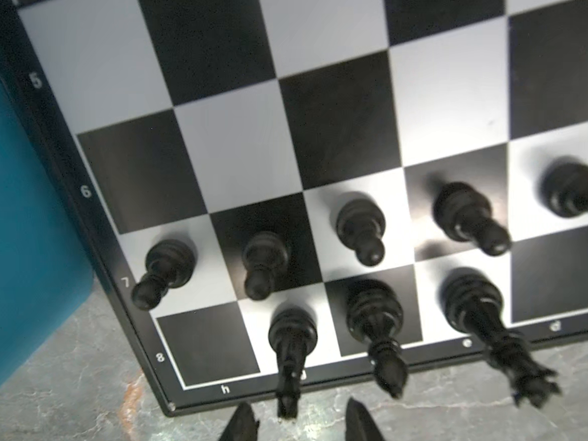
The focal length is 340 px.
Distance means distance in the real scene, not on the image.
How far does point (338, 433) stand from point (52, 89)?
0.571ft

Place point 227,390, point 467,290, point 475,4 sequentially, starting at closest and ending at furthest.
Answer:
point 475,4 → point 467,290 → point 227,390

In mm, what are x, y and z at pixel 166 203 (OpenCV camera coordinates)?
(-41, -5, 110)

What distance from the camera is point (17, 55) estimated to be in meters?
0.097

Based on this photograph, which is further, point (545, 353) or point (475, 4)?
point (545, 353)

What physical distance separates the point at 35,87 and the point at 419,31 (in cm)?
11.0

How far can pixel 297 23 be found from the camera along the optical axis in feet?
0.301

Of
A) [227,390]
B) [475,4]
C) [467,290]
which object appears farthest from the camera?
[227,390]

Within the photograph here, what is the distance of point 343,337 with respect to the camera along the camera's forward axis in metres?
0.125

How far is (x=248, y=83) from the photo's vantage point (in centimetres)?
9.7

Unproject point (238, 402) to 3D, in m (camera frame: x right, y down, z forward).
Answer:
(-0.022, 0.068, 0.135)

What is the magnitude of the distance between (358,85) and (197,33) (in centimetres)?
4.6

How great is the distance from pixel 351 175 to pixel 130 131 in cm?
6.8

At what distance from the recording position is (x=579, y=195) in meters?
0.095

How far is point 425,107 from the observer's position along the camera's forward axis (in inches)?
3.84

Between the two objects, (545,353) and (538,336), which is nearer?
(538,336)

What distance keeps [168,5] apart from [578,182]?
0.124 metres

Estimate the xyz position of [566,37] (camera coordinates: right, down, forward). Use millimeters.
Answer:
(74, -47, 90)

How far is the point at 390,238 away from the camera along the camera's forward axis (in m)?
0.111

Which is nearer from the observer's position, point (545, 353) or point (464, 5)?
point (464, 5)

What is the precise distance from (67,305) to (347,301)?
0.336 feet

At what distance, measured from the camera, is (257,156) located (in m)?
0.104

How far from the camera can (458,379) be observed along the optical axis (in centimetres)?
15.1
